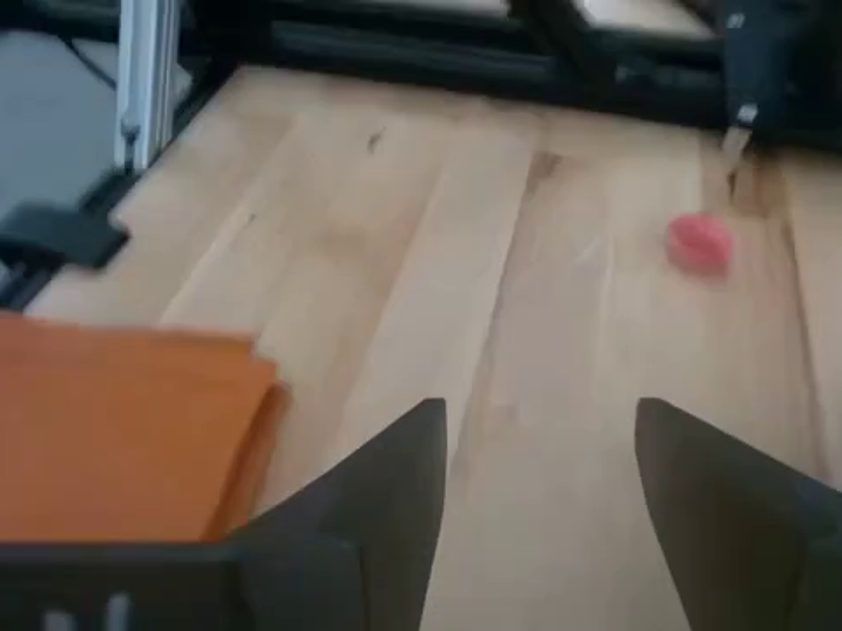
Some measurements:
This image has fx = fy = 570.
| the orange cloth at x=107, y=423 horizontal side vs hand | left |
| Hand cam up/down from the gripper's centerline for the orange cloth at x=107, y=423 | down |
